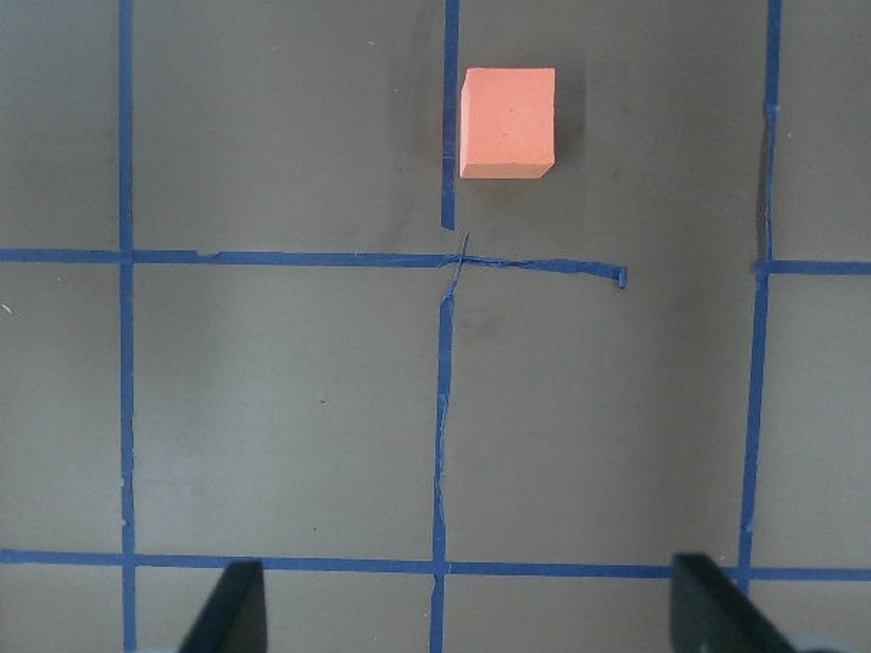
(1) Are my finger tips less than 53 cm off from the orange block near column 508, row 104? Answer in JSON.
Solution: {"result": true}
